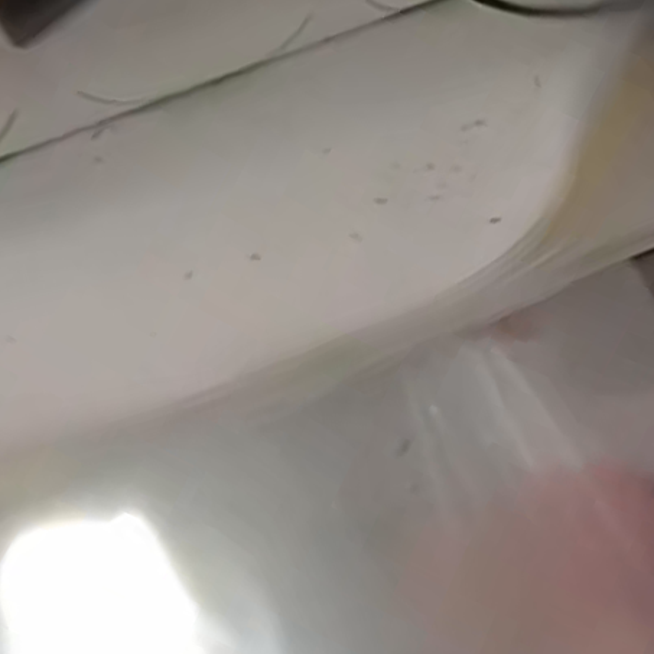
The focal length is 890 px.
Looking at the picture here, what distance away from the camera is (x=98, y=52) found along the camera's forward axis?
18.95 inches

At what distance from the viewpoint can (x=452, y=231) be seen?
48.3 cm

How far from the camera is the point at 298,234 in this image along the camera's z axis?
480mm

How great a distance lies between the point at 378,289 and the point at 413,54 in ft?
0.442

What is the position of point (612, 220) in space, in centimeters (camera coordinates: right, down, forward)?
(15.6, -5.7, 48.2)

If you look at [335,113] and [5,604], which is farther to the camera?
[335,113]

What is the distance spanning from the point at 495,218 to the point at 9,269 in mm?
256

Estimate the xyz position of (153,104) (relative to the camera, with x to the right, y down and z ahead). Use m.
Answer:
(-0.094, -0.121, 0.498)

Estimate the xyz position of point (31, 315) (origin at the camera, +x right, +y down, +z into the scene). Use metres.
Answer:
(-0.150, -0.005, 0.459)

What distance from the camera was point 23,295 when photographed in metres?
0.461

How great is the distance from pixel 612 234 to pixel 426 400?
137 millimetres

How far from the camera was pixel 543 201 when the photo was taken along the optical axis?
47.9 cm

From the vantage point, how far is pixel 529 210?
0.479 metres

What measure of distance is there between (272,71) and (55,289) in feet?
0.548

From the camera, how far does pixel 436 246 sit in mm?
483

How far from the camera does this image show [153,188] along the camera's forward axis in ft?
1.588

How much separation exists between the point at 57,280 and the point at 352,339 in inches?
6.18

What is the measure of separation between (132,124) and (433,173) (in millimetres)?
167

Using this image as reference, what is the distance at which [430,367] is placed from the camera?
0.487 metres
